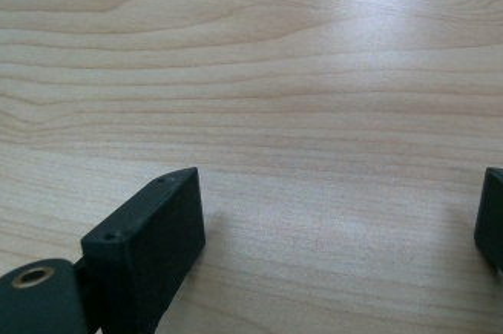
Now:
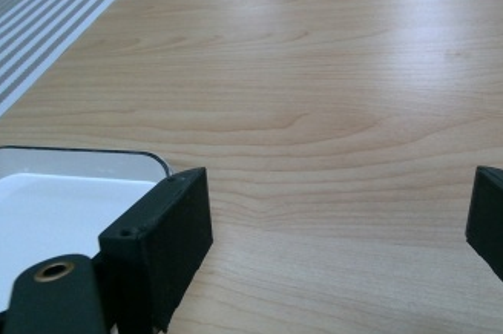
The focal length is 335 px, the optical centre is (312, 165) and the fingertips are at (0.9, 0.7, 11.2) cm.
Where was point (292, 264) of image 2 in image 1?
[60, 197]
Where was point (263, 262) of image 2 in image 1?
[16, 195]
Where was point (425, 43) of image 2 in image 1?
out of view
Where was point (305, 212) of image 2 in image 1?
[102, 124]
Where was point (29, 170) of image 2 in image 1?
out of view
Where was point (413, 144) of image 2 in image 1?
[275, 41]
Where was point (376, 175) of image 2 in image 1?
[216, 78]
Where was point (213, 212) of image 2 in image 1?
out of view
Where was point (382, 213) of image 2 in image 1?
[211, 129]
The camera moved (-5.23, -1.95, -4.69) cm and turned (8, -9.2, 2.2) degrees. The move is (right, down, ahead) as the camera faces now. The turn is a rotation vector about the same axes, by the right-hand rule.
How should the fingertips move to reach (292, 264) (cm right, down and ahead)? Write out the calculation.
Same point in image 1: (60, 197)
Lens distortion: small
Corrected for the turn = (60, 197) rotated by (-8, 9.2, -2.2) degrees = (133, 248)
Disparity in x = 133 - 292 = -159 px
Pixels from centre = 133 - 312 = -179 px
Depth = (focal length * move right - pixels from centre * move ahead) / disparity = (335 * (-5.23) - (-179) * (-4.69)) / (-159) = (-1752.05 - 839.51) / (-159) = -2591.56 / (-159) = 16.3 cm
Right of the camera = (x - centre x) * depth / focal length = (292 - 312) * 16.3 / 335 = -1.0 cm
Down from the camera = (y - centre y) * depth / focal length = (264 - 165) * 16.3 / 335 = 4.8 cm
From the fingertips = (right, down, depth) - fingertips = (-1.0, 4.8, 16.3) - (0.9, 0.7, 11.2) = (-1.9, 4.1, 5.1) cm
Between the fingers? no
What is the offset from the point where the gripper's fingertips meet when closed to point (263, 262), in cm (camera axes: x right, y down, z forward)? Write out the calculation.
Same point in image 1: (16, 195)
Lens distortion: small
Corrected for the turn = (16, 195) rotated by (-8, 9.2, -2.2) degrees = (97, 246)
Disparity in x = 97 - 263 = -166 px
Pixels from centre = 97 - 312 = -215 px
Depth = (focal length * move right - pixels from centre * move ahead) / disparity = (335 * (-5.23) - (-215) * (-4.69)) / (-166) = (-1752.05 - 1008.35) / (-166) = -2760.4 / (-166) = 16.6 cm
Right of the camera = (x - centre x) * depth / focal length = (263 - 312) * 16.6 / 335 = -2.4 cm
Down from the camera = (y - centre y) * depth / focal length = (262 - 165) * 16.6 / 335 = 4.8 cm
From the fingertips = (right, down, depth) - fingertips = (-2.4, 4.8, 16.6) - (0.9, 0.7, 11.2) = (-3.3, 4.1, 5.4) cm
Between the fingers? no
